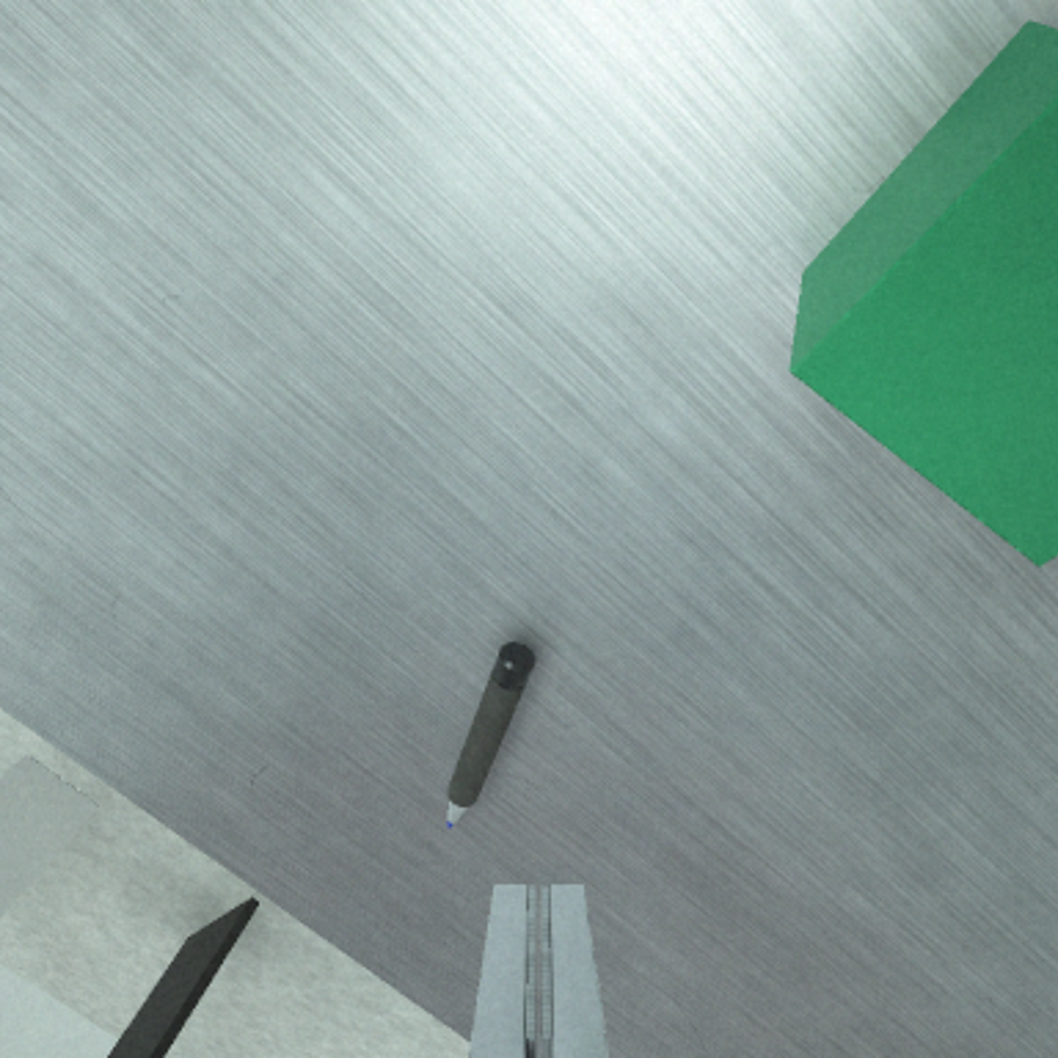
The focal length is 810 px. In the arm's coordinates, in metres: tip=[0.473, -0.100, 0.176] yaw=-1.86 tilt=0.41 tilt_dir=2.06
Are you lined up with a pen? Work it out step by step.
Pen: at (489, 725)
Where the gripper would land: (643, 593)
Offset right in the image ≈ -0.038 m
Offset up in the image ≈ -0.050 m
Image right, in the arm's axes = (cos(yaw), sin(yaw)) = (cos(-1.86), sin(-1.86)) = (-0.285, -0.958)
Image up, in the arm's axes = (-sin(yaw), cos(yaw)) = (0.958, -0.285)
Move = offset right × image right + offset up × image up = -0.038 × (-0.285, -0.958) + (-0.050) × (0.958, -0.285) = (-0.037, 0.051) m
Goal = tip + move = (0.473, -0.100) + (-0.037, 0.051) = (0.436, -0.049) m
Distance to move = √((-0.037)² + 0.051²) = 0.063 m
Lined up (within 0.02 m)? 0.063 ≥ 0.02, so no
